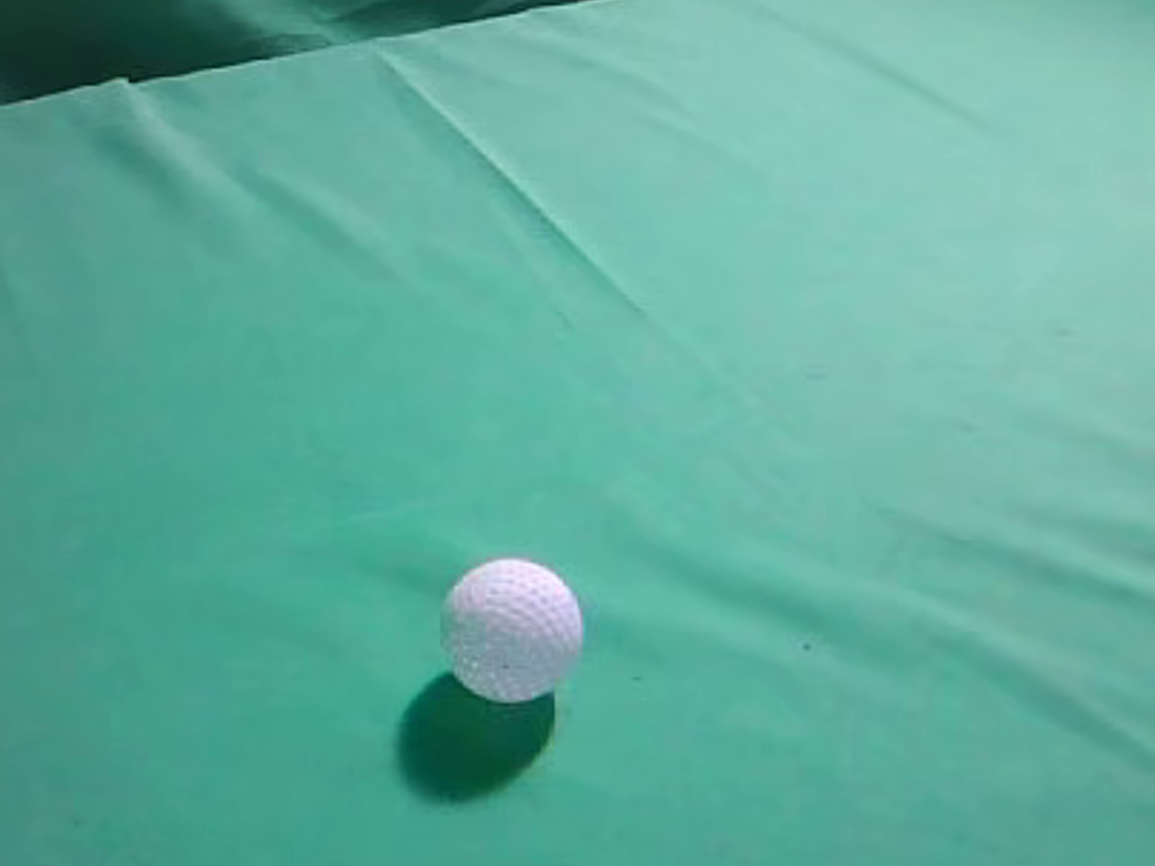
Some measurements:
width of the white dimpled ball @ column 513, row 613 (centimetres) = 3.6
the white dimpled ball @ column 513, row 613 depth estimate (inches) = 14.4
